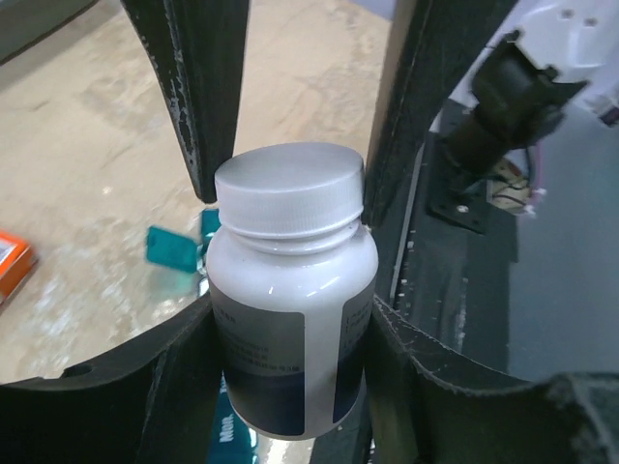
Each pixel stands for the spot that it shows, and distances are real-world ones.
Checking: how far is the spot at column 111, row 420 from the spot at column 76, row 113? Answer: roughly 34.8 centimetres
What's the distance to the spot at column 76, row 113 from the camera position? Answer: Depth: 32.7 centimetres.
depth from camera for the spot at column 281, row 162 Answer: 9.7 centimetres or so.
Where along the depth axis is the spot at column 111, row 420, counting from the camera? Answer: The depth is 6.0 centimetres.
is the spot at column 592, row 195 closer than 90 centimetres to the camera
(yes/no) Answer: Yes.
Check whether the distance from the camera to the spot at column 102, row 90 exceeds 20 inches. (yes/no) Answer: No.
